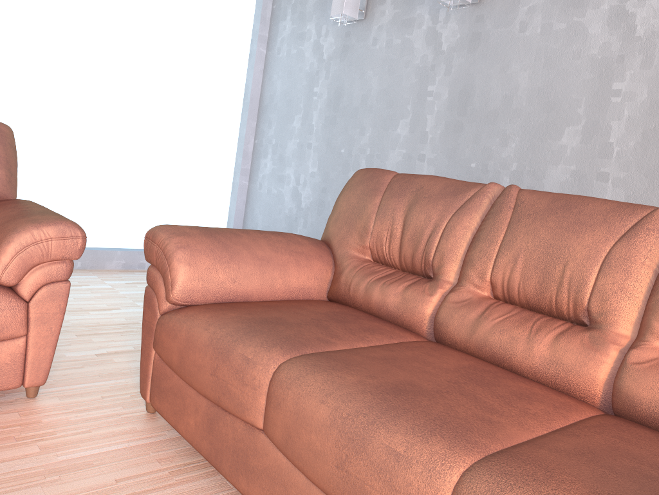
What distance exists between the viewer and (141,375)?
1.97 m

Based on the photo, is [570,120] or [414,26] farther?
[414,26]

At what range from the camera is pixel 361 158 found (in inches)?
145

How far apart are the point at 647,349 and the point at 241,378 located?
1.01m

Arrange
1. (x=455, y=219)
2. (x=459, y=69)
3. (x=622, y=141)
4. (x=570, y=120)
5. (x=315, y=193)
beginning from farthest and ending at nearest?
(x=315, y=193), (x=459, y=69), (x=570, y=120), (x=622, y=141), (x=455, y=219)

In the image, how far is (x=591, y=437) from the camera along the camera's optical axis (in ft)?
3.92

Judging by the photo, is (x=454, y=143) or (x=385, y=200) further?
(x=454, y=143)

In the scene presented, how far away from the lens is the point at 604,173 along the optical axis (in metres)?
2.53

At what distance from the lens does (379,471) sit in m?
1.10

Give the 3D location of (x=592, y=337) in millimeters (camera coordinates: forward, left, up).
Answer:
(1466, -676, -231)

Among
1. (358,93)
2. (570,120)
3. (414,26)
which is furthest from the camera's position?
(358,93)

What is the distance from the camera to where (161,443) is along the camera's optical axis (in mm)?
1796

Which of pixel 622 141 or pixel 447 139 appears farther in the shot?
pixel 447 139

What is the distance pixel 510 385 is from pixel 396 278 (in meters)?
0.64

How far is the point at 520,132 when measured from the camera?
2.84 m

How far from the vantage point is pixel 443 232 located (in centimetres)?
191

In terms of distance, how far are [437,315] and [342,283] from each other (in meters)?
0.44

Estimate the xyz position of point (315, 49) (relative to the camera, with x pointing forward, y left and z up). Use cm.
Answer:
(406, 10, 140)

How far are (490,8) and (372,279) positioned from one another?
182cm

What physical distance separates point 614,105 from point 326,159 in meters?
1.92

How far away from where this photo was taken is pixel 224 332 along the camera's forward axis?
1598mm

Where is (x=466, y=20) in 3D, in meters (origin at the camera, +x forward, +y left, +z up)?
(3.11, -0.74, 1.23)

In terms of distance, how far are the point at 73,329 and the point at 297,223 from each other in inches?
72.4
